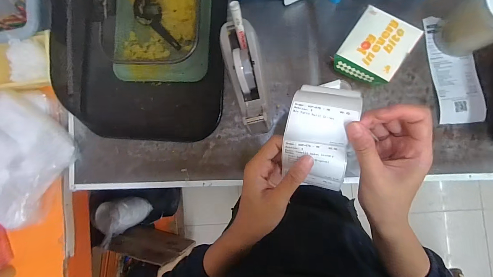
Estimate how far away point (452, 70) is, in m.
0.47
